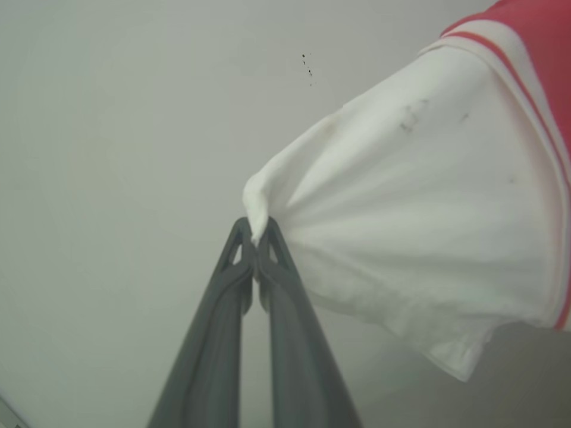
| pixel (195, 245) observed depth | 503mm. |
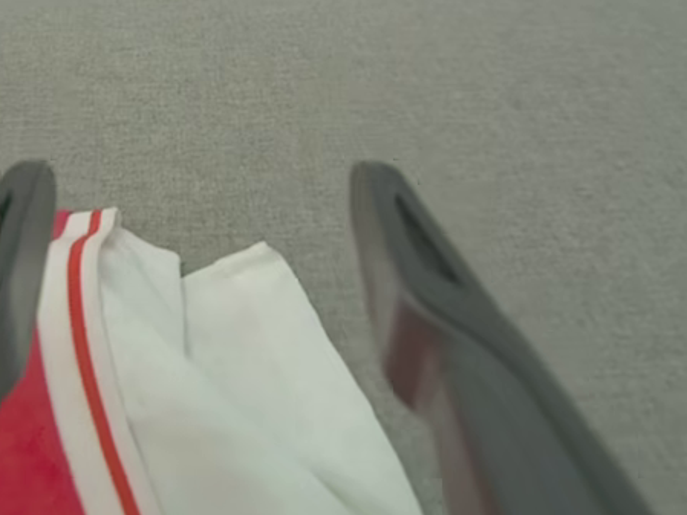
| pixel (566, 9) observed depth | 393mm. |
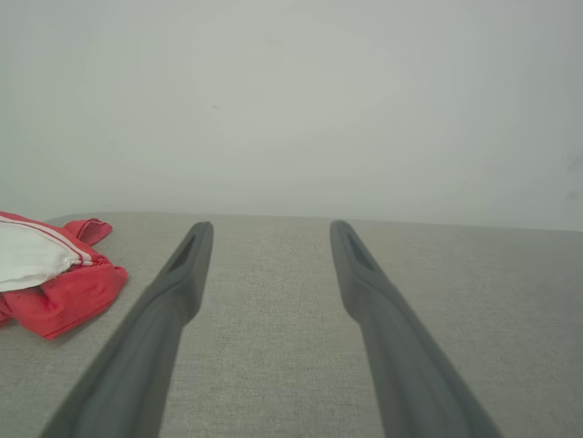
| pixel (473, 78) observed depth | 590mm. |
